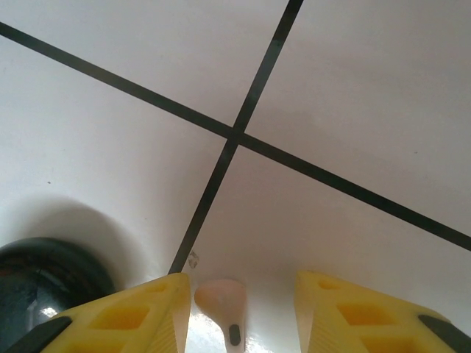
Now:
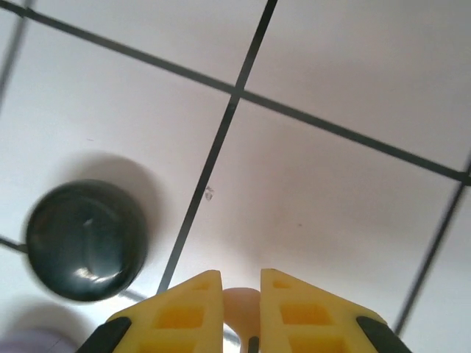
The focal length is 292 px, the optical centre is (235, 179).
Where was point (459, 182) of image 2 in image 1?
out of view
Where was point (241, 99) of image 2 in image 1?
[239, 145]
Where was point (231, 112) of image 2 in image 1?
[227, 159]
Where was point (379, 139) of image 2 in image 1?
[414, 208]
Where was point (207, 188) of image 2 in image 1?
[192, 253]
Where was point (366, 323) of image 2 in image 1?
on the gripper
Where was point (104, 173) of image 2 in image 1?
[63, 225]
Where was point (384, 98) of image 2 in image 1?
[426, 156]
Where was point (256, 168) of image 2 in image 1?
[254, 233]
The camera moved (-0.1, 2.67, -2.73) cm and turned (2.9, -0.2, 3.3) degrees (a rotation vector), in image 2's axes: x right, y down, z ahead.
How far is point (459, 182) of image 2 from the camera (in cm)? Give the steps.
In image 1: out of view, so can't triangulate
Depth: about 11.7 cm
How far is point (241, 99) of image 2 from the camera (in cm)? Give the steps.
In image 1: (239, 145)
Lens distortion: small
Corrected for the turn = (239, 145) rotated by (-2.9, 0.2, -3.3) degrees = (238, 160)
Parallax in y = 160 - 99 = 61 px
Pixels from centre = 160 - 179 = -19 px
Depth = (focal length * move down - pixels from centre * move ahead) / parallax = (292 * 2.67 - (-19) * (-2.73)) / 61 = (779.64 - 51.87) / 61 = 727.77 / 61 = 11.9 cm
